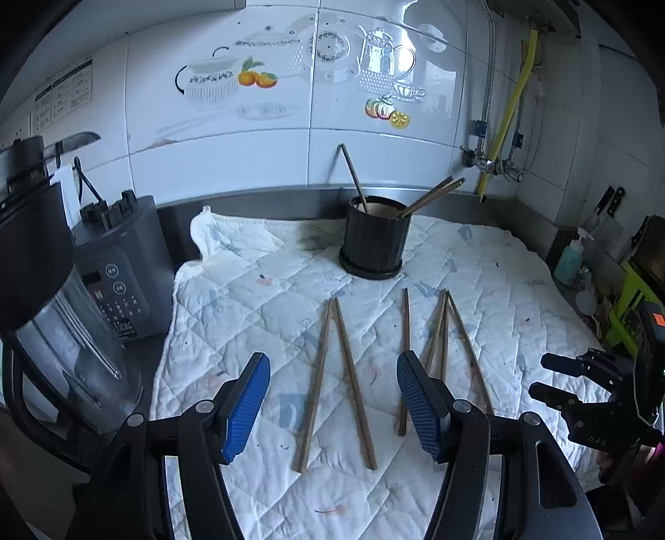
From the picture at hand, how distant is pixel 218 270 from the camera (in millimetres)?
400

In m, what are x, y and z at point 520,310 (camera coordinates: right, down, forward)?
(0.343, 0.041, 0.378)

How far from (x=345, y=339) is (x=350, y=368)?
4.2 cm

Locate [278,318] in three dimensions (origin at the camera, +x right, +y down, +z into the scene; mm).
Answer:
(-72, 40, 332)

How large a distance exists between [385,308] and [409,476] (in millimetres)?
234

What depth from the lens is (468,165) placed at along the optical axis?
50.3cm

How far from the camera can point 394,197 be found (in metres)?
0.490

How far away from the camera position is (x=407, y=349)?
0.304m

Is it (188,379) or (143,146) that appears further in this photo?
(143,146)

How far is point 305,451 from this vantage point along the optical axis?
7.86 inches

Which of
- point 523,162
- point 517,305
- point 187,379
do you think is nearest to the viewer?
point 187,379

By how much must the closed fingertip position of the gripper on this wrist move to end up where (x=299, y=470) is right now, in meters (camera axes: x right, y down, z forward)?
(-0.029, 0.127, 0.054)

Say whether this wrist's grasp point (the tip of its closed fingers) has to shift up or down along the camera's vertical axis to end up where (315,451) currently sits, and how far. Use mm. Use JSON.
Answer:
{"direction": "down", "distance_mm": 116}

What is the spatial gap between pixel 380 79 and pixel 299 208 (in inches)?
11.68

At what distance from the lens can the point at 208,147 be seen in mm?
345

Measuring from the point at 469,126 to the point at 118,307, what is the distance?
74.0 centimetres

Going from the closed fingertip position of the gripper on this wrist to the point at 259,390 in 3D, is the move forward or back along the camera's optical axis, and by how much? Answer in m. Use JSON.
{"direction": "back", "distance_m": 0.031}

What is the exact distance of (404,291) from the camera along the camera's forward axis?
399mm

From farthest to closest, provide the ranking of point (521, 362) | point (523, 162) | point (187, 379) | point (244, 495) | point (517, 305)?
point (523, 162) > point (517, 305) > point (521, 362) > point (187, 379) > point (244, 495)

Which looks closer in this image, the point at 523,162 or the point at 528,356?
the point at 528,356

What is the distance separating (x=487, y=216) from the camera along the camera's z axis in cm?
59.8

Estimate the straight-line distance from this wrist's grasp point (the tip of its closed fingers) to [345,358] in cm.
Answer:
16.8

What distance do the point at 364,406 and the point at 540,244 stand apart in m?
0.697

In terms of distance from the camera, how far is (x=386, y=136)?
426 mm

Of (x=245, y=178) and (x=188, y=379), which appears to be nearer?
(x=188, y=379)

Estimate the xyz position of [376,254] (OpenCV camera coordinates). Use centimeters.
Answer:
(6.9, -5.4, 39.7)

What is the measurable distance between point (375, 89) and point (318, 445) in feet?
1.775
